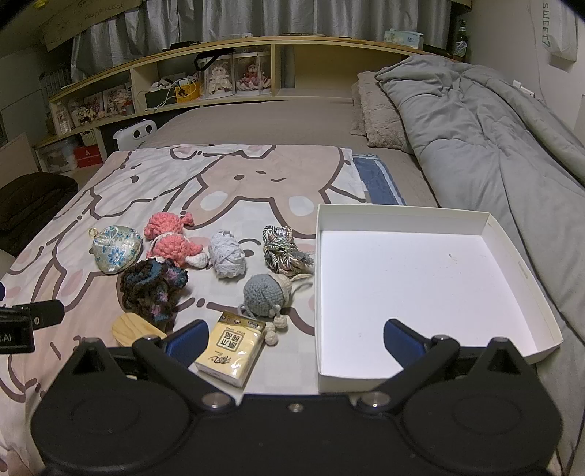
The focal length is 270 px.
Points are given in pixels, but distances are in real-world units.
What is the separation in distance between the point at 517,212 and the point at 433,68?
1.979 ft

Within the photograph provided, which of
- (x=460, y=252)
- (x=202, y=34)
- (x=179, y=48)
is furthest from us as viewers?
(x=202, y=34)

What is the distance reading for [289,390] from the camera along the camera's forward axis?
257mm

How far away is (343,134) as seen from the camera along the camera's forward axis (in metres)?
0.822

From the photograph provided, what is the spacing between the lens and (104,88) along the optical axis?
106.7 cm

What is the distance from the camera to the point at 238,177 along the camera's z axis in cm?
56.7

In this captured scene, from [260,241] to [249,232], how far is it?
29 millimetres

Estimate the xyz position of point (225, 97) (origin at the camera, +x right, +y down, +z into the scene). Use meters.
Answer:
(-0.336, -0.720, 1.075)

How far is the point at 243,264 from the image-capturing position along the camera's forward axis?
1.211 feet

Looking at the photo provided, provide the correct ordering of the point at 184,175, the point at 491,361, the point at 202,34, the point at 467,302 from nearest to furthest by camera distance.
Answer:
the point at 491,361
the point at 467,302
the point at 184,175
the point at 202,34

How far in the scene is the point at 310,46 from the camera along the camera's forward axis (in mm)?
1057

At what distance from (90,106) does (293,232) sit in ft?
5.312

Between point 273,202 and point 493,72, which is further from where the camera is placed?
point 493,72

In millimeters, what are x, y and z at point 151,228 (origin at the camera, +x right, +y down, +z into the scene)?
(-230, -41, 385)

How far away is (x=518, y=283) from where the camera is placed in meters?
0.314

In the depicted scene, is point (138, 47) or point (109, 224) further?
point (138, 47)

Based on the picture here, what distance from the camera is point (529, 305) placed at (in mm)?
282

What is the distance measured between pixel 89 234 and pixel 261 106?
85.7 centimetres

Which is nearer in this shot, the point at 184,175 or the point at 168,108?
the point at 184,175

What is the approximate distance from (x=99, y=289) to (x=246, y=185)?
0.346 meters

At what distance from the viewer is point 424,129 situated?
0.605 m

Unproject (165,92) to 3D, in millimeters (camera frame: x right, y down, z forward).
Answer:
(-657, -801, 1056)

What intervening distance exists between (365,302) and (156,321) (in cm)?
26.1
